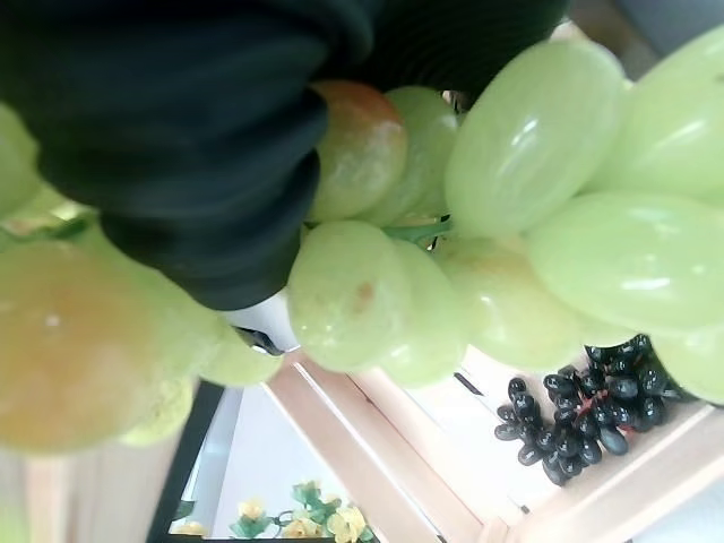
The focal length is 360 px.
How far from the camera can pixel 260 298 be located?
0.07 m

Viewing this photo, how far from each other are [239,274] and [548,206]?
0.06 m

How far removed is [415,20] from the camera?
7.0cm

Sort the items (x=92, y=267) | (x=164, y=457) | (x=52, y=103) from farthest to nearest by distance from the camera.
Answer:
(x=164, y=457)
(x=92, y=267)
(x=52, y=103)

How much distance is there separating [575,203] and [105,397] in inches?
3.90

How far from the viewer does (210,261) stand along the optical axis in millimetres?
61

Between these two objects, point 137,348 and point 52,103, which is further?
point 137,348

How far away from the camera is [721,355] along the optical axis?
0.218 feet

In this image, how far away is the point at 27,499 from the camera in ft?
0.37

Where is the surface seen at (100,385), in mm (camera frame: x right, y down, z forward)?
(-47, 18, 69)

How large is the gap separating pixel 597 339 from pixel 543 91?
59 millimetres

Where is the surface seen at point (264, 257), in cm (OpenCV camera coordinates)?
(-1.5, -0.6, 6.4)

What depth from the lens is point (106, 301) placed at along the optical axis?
0.228 feet

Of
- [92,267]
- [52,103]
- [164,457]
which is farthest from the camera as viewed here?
[164,457]

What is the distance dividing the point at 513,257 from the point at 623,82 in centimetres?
3.7

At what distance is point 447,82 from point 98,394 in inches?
3.93

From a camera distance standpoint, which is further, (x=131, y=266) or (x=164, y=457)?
(x=164, y=457)

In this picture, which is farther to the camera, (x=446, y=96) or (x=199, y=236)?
(x=446, y=96)

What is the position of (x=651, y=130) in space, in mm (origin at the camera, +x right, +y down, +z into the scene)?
(54, -28, 62)

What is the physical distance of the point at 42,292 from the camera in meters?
0.07

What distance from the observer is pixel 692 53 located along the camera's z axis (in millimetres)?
58

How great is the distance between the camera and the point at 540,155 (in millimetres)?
64

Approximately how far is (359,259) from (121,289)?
4.8cm
